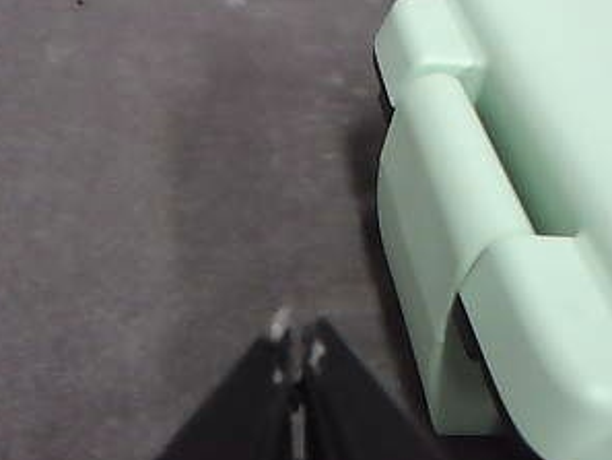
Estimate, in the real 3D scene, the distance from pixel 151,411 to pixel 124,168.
Looks like 10.9 cm.
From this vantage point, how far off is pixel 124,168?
That's 33.9 cm.
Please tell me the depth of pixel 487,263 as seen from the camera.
Pixel 487,263 sits about 21.8 cm away.
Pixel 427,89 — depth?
Estimated at 27.2 cm.
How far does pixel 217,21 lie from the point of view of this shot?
Approximately 43.7 cm.
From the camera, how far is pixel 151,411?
Somewhere near 26.1 cm.
